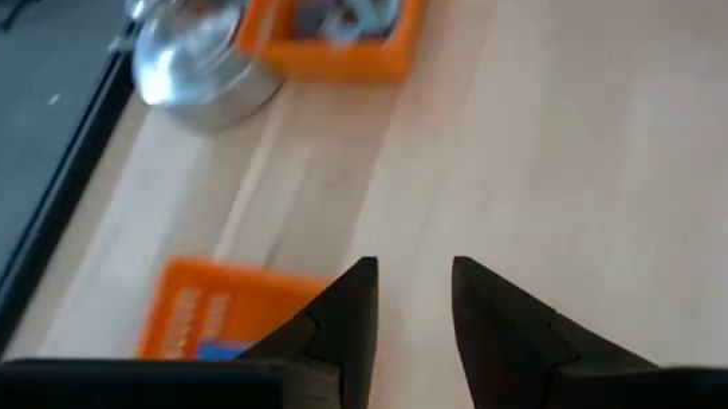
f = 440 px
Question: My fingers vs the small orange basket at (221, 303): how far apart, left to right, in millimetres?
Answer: 105 mm left

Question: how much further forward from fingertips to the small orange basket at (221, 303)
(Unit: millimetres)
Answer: 136 mm

